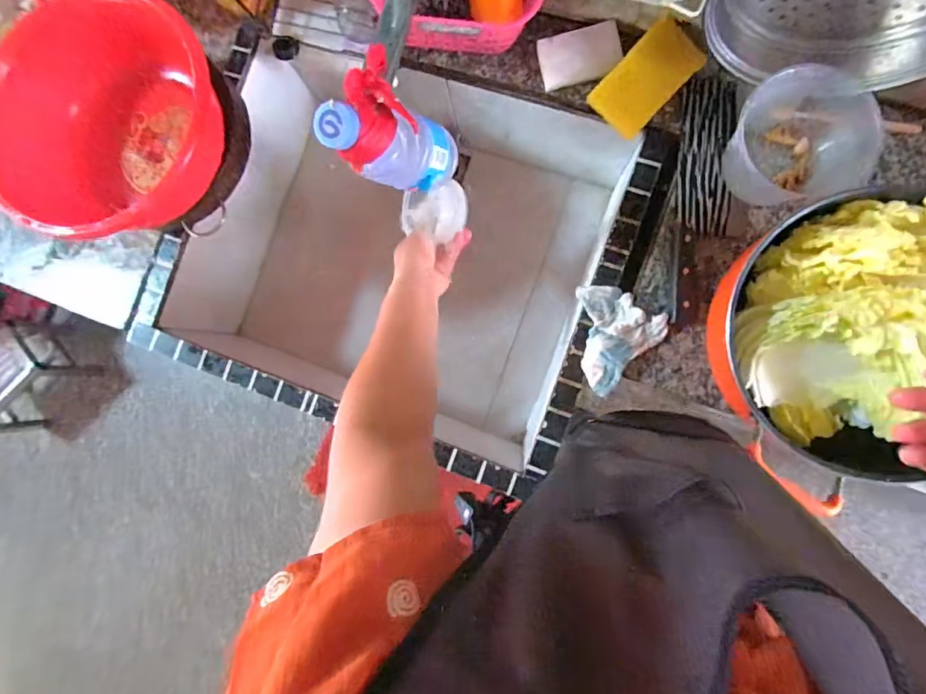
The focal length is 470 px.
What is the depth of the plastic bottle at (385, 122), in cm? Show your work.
Endpoints: (343, 83), (456, 172)
Physical span ≈ 12.8 cm
Span in pixels = √((456 − 343)² + (172 − 83)²) = 144 px
Distance from the camera = focal length × physical span / span in pixels = 470 × 12.8 / 144 = 41.8 cm
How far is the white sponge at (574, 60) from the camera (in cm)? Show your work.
Endpoints: (539, 68), (621, 46)
Physical span ≈ 10.8 cm
Span in pixels = √((621 − 539)² + (68 − 46)²) = 85 px
Distance from the camera = focal length × physical span / span in pixels = 470 × 10.8 / 85 = 59.7 cm
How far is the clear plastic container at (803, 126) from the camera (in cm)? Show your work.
Endpoints: (727, 142), (884, 141)
Physical span ≈ 18.0 cm
Span in pixels = √((884 − 727)² + (142 − 141)²) = 157 px
Distance from the camera = focal length × physical span / span in pixels = 470 × 18.0 / 157 = 53.9 cm
